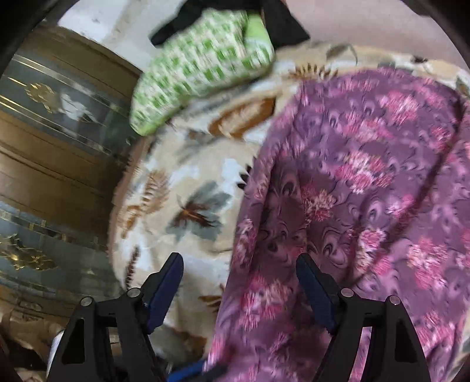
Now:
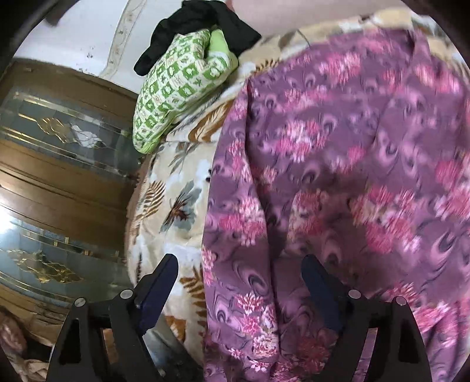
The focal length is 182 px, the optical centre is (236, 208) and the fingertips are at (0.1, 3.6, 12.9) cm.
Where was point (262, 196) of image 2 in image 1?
[318, 221]
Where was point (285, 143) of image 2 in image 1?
[346, 170]
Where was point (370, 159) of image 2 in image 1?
[423, 211]
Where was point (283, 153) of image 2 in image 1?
[342, 180]
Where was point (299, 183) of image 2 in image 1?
[362, 218]
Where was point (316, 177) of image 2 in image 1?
[378, 215]
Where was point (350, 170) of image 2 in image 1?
[408, 217]
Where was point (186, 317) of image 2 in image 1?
[206, 335]
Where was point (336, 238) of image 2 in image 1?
[398, 278]
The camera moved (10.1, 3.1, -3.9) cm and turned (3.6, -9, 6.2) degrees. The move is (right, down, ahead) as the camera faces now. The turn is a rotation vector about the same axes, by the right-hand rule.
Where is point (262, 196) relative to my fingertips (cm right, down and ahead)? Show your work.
Same point in image 1: (318, 221)
Lens distortion: too large to triangulate
Depth by eye ≈ 20.2 cm
Right of the camera = (x − centre x) × depth ÷ focal length = (262 − 236) × 20.2 ÷ 182 = 2.9 cm
Down from the camera = (y − centre y) × depth ÷ focal length = (196 − 208) × 20.2 ÷ 182 = -1.3 cm
From the fingertips = (right, down, depth) − fingertips = (2.9, -1.3, 20.2) − (0.1, 3.6, 12.9) = (2.8, -4.9, 7.3) cm
Between the fingers? no
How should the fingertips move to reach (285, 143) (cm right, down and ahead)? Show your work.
Same point in image 1: (346, 170)
Lens distortion: too large to triangulate
Depth by eye ≈ 20.7 cm
Right of the camera ≈ 6.0 cm
Down from the camera ≈ -8.0 cm
From the fingertips = (right, down, depth) − fingertips = (6.0, -8.0, 20.7) − (0.1, 3.6, 12.9) = (5.9, -11.6, 7.8) cm
Between the fingers? no
